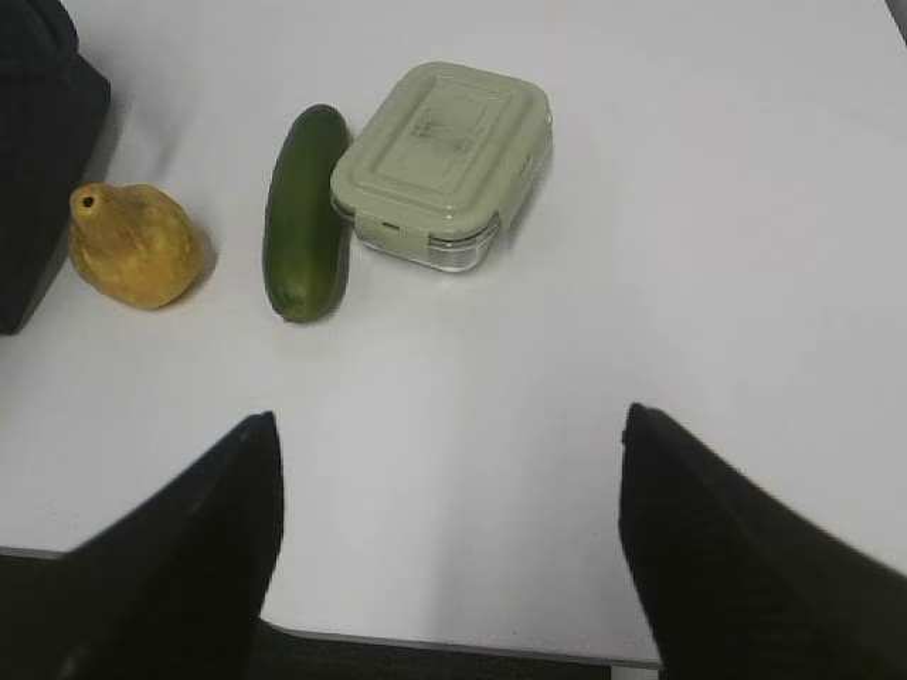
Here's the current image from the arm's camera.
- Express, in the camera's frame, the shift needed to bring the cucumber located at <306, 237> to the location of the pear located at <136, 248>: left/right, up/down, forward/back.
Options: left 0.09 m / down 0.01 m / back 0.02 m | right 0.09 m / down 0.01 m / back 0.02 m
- left 0.09 m / down 0.01 m / back 0.02 m
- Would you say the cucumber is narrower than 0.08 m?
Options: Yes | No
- Yes
